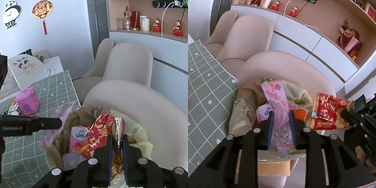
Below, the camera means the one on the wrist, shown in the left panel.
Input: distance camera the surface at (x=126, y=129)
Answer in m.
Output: Depth: 0.256m.
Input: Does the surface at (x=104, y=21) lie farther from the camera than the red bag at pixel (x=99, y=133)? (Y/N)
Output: Y
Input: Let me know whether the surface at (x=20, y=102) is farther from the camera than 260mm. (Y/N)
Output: Y
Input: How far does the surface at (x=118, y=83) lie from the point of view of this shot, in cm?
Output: Depth: 30.8cm.
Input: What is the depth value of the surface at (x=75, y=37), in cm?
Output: About 208.1cm.
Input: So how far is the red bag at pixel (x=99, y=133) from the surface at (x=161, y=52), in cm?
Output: Approximately 80.8cm.
